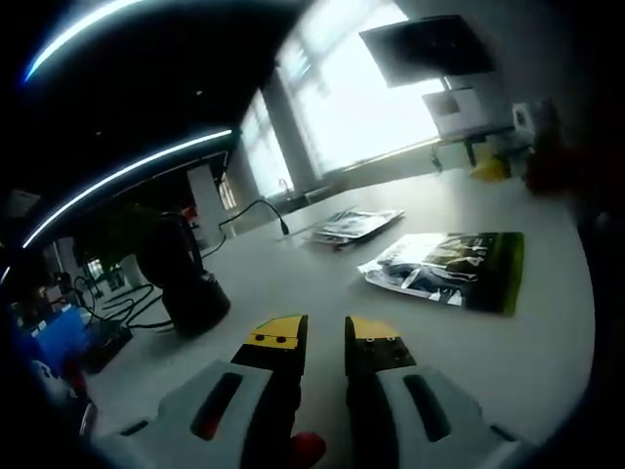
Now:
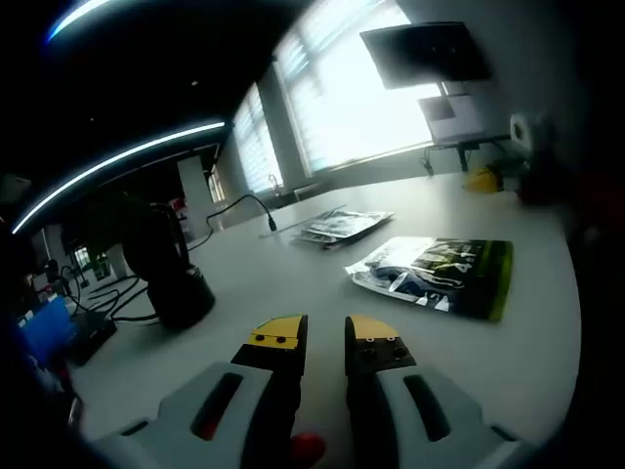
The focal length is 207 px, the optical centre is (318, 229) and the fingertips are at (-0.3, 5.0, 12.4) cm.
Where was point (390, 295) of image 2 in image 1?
[402, 292]
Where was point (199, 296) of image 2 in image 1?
[214, 301]
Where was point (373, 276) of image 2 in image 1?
[386, 274]
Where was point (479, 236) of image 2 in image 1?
[489, 229]
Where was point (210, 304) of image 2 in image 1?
[225, 309]
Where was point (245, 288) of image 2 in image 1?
[259, 292]
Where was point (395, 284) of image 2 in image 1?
[408, 281]
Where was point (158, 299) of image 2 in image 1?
[173, 306]
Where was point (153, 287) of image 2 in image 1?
[168, 294]
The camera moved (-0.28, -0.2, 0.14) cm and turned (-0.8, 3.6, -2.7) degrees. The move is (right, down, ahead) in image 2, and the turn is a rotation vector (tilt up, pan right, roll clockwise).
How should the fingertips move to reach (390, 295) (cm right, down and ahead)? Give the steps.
Same point in image 1: (402, 292)
Lens distortion: small
With the camera's turn undone = (402, 292) rotated by (0.8, -3.6, 2.7) degrees = (384, 291)
Shift in x = 384 - 390 = -6 px, too small to triangulate
Estimated depth ≈ 17.1 cm
Right of the camera ≈ 6.4 cm
Down from the camera ≈ 5.9 cm
From the fingertips = (right, down, depth) - fingertips = (6.4, 5.9, 17.1) - (-0.3, 5.0, 12.4) = (6.7, 0.9, 4.7) cm
Would closing now pinch that exact spot? no
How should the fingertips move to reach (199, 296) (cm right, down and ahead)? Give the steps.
Same point in image 1: (214, 301)
Lens distortion: too large to triangulate
Estimated depth ≈ 22.8 cm
Right of the camera ≈ -15.6 cm
Down from the camera ≈ 8.8 cm
From the fingertips = (right, down, depth) - fingertips = (-15.6, 8.8, 22.8) - (-0.3, 5.0, 12.4) = (-15.3, 3.8, 10.4) cm
Would closing now pinch that exact spot? no
